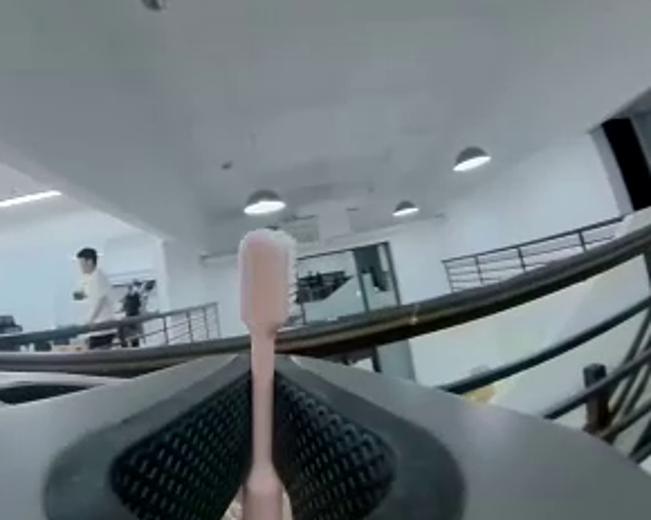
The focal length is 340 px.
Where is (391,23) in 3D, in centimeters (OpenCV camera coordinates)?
(77.7, -240.5, 300.8)

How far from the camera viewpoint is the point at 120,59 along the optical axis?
2552mm

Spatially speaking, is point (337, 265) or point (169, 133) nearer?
point (169, 133)

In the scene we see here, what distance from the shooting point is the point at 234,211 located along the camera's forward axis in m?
7.21

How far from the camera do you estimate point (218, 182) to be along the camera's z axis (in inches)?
230.57

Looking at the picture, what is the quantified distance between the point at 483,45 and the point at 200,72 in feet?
11.51

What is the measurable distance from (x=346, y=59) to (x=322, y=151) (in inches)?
85.95

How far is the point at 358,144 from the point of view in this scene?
5.60 meters

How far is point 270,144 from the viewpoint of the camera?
16.280 ft

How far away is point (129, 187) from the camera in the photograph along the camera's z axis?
10.858 feet

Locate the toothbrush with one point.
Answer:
(261, 467)

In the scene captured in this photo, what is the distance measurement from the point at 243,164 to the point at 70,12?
3659 mm

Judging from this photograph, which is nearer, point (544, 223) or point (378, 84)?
point (378, 84)

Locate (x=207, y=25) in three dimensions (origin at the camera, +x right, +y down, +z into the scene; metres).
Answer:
(-1.035, -2.116, 2.486)

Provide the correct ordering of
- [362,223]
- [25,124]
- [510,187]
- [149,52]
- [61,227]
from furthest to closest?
[362,223], [510,187], [61,227], [149,52], [25,124]

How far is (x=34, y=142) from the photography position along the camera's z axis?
171.7 centimetres

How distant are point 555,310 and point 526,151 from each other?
2572 mm

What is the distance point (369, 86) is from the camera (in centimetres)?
407.0
